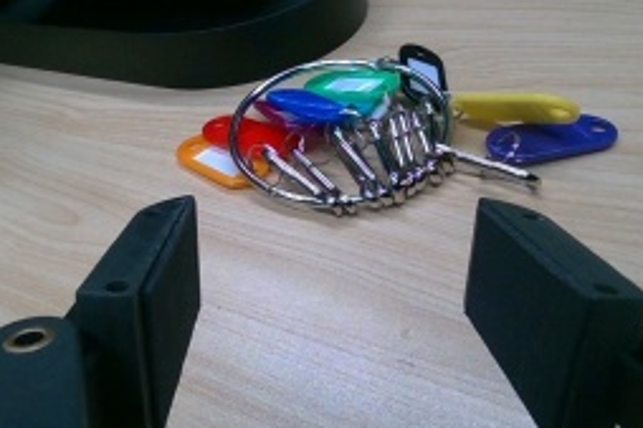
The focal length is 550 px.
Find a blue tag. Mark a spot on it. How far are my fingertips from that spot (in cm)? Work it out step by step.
Where the fingertips would meet: at (333, 252), depth ≈ 11.2 cm
Blue tag: at (525, 145), depth ≈ 19.6 cm
Forward = object depth − fingertip depth = 19.6 − 11.2 = 8.4 cm
Right of the fingertips ≈ 7.5 cm
Down from the fingertips ≈ -3.3 cm
Straight-line distance = √(forward² + right² + down²) = √(8.4² + 7.5² + (-3.3)²) = 11.7 cm
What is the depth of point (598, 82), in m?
0.228
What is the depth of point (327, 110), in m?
0.219
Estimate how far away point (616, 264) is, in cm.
16.1
